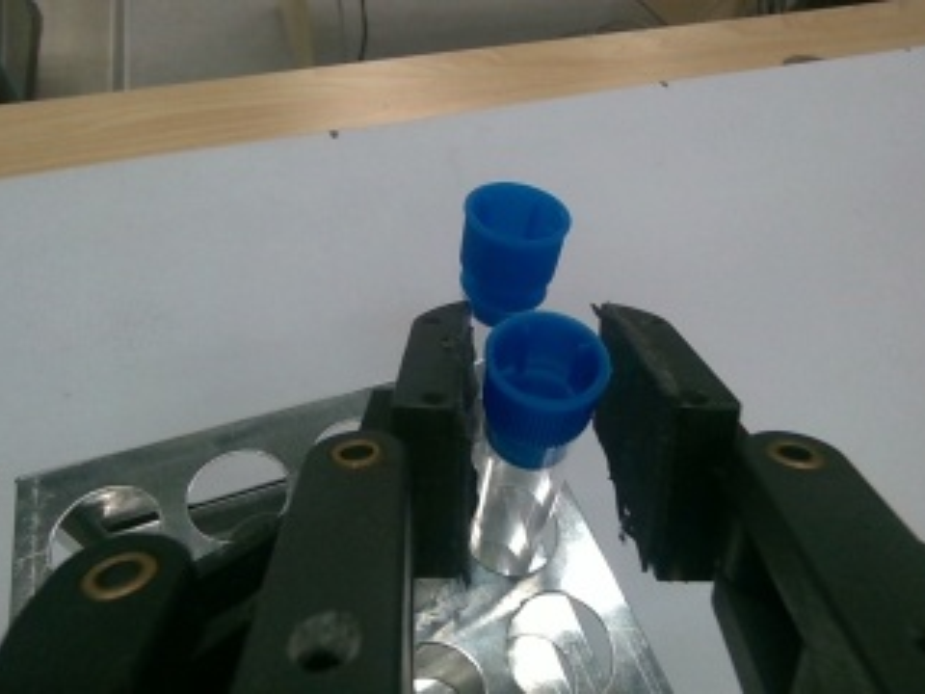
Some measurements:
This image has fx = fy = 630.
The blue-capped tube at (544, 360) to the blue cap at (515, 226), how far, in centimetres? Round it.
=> Approx. 2 centimetres
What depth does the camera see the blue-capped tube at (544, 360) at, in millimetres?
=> Approx. 79 millimetres
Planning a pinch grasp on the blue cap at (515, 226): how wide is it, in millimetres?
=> Approx. 12 millimetres
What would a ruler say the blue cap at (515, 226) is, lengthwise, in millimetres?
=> Approx. 19 millimetres
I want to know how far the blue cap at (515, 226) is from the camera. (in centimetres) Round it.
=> Approx. 8 centimetres
